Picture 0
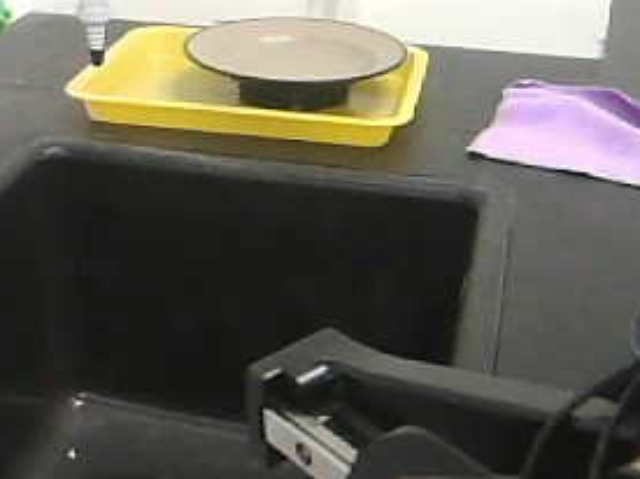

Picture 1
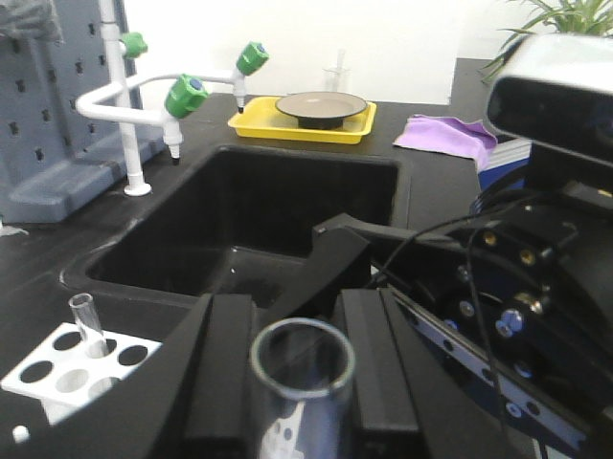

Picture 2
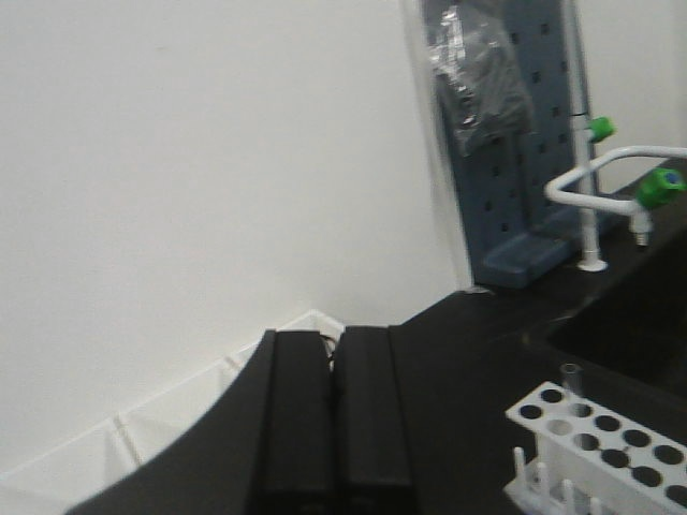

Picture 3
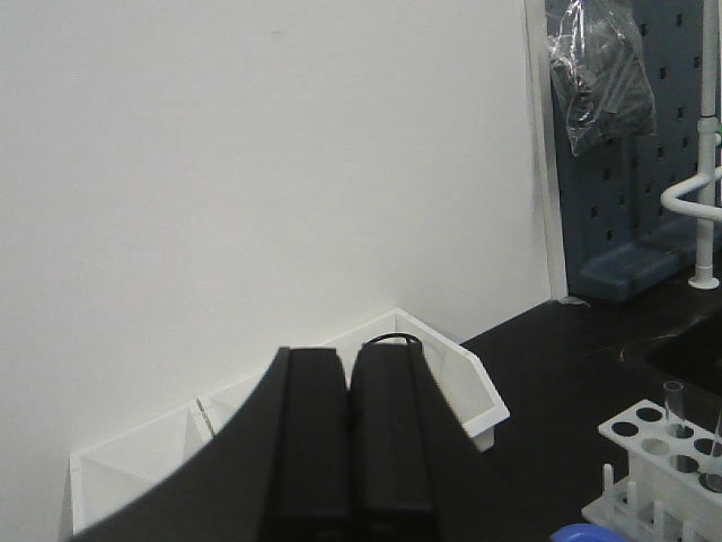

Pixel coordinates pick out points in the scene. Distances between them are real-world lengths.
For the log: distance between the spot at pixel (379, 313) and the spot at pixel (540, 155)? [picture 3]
Going straight from the spot at pixel (379, 313) to the spot at pixel (540, 155) covers 37.2 cm.

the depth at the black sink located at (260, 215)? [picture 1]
The camera is separated from the black sink located at (260, 215) by 104.6 cm.

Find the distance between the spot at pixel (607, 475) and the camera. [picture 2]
The spot at pixel (607, 475) appears at a camera distance of 45.8 cm.

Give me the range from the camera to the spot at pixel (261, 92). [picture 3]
The spot at pixel (261, 92) has a depth from the camera of 67.6 cm.

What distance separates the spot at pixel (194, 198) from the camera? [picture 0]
In camera coordinates, the spot at pixel (194, 198) has a depth of 99.1 cm.

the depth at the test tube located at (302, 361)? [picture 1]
Seen from the camera, the test tube located at (302, 361) lies at a depth of 10.1 cm.

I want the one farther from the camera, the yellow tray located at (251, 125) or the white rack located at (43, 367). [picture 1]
Seen from the camera, of the yellow tray located at (251, 125) and the white rack located at (43, 367) the further one is the yellow tray.

